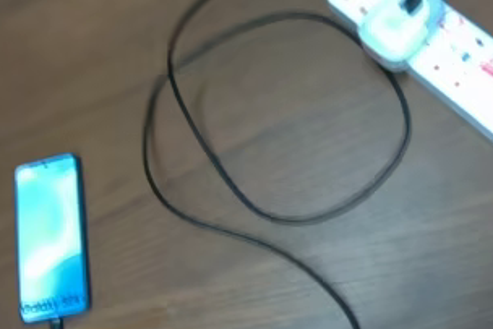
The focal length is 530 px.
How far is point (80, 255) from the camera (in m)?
0.508
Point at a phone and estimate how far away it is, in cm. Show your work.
Location: (49, 180)
Endpoints: (48, 158), (55, 317)
Size in the image = √((55 − 48)² + (317 − 158)²) = 159 px
True size ≈ 15.9 cm
Depth = focal length × true size ÷ size in the image = 530 × 15.9 ÷ 159 = 53.0 cm
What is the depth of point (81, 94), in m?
0.563
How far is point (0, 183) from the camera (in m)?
0.563
